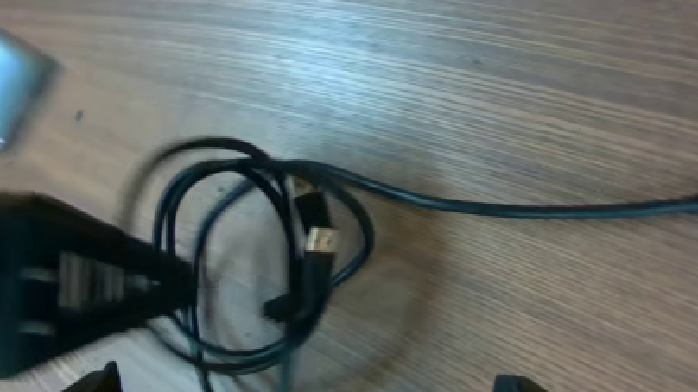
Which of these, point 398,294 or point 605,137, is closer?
point 605,137

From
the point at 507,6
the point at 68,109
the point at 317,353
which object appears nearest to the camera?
the point at 507,6

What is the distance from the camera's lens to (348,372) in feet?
0.997

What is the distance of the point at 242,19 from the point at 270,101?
0.194 ft

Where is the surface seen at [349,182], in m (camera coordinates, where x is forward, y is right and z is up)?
(0.307, 0.000, 0.008)

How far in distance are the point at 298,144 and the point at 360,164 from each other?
4.3cm

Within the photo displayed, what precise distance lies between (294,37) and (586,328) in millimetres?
219

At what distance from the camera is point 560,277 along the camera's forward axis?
0.254 m

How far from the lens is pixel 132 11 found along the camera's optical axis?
40.5 centimetres

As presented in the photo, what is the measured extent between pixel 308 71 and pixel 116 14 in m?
0.188

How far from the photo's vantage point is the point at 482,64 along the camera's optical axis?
0.275 metres

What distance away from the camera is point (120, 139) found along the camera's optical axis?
1.326 feet

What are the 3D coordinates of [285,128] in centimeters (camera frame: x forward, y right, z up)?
(33.1, -3.8, 4.0)

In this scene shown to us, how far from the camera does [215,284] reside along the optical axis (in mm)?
353

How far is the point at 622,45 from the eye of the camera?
24.5cm

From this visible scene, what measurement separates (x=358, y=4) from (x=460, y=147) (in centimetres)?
10.1

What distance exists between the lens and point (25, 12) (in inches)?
18.80

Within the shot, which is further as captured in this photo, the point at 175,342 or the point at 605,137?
the point at 175,342

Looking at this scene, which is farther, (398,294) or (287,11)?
(287,11)

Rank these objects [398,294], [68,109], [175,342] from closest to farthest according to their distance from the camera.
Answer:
1. [398,294]
2. [175,342]
3. [68,109]

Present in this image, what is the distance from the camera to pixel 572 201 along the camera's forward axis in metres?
0.253

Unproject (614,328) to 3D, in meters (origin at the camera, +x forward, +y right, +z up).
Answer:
(0.243, 0.112, -0.056)

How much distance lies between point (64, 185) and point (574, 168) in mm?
375
